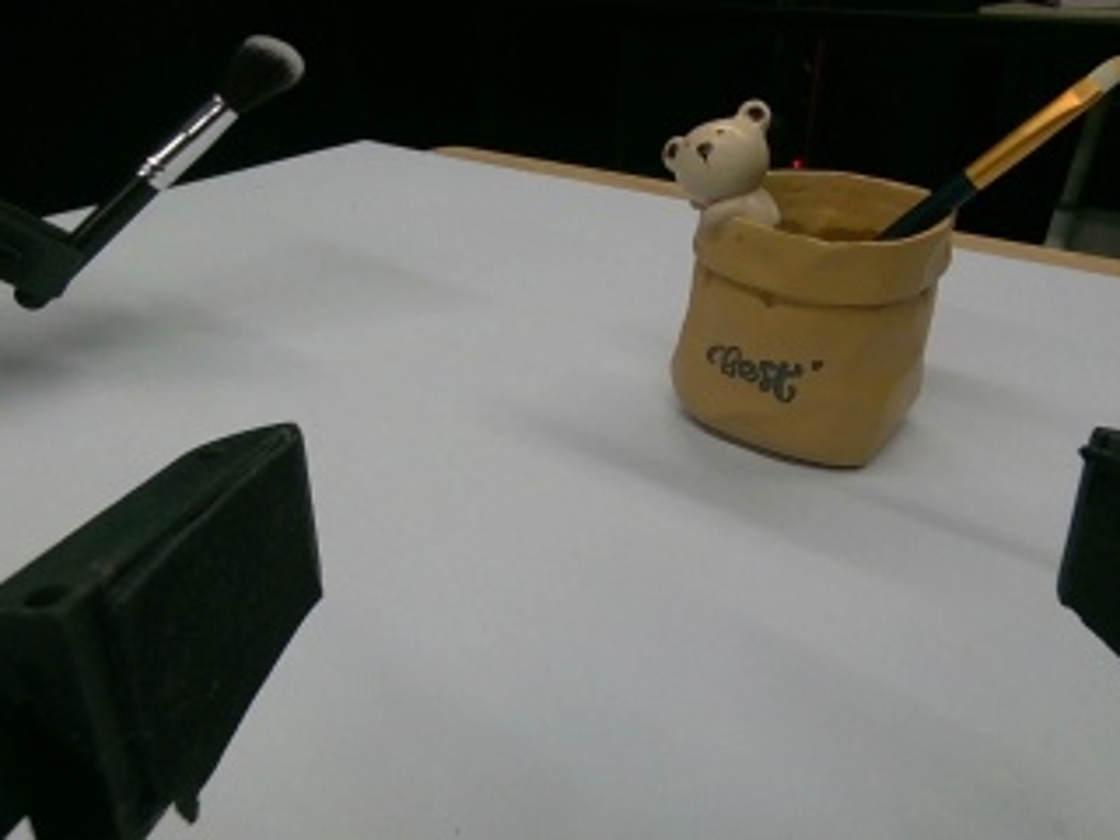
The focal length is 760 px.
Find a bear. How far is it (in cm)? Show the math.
Pixel: (715, 159)
Opposite edges: (675, 171), (769, 162)
Span in pixels = sqrt((769 - 675)^2 + (171 - 162)^2) = 94 px
Real span: about 2.7 cm
Distance = focal length * real span / span in pixels = 760 * 2.7 / 94 = 21.8 cm
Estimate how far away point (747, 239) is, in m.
0.221
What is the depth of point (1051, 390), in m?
0.289
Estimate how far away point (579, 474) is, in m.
0.250
